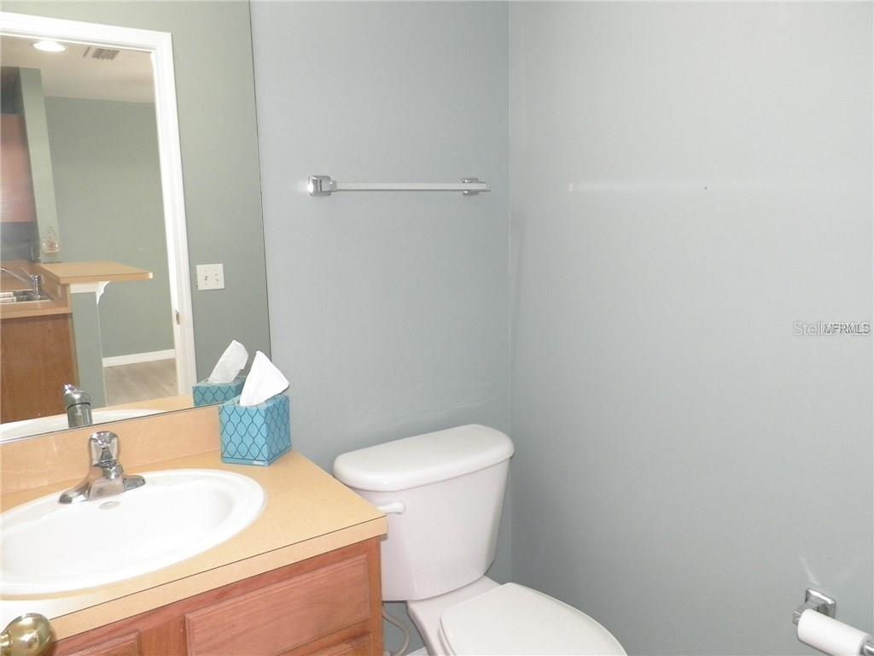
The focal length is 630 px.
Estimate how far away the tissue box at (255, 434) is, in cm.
139.9
